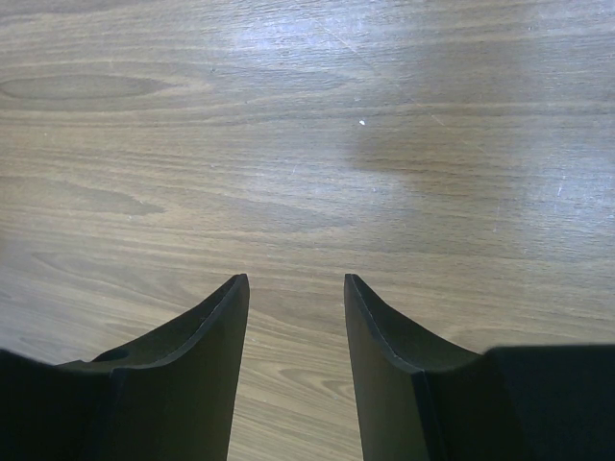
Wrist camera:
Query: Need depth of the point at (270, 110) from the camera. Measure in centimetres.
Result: Roughly 19.4 centimetres
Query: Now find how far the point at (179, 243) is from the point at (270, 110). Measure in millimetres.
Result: Roughly 124 millimetres
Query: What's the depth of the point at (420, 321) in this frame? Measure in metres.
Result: Roughly 0.218 metres
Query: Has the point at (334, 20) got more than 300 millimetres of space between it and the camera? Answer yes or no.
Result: No
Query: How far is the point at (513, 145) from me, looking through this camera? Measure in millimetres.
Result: Roughly 158 millimetres
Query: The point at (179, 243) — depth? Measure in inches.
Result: Roughly 10.5 inches
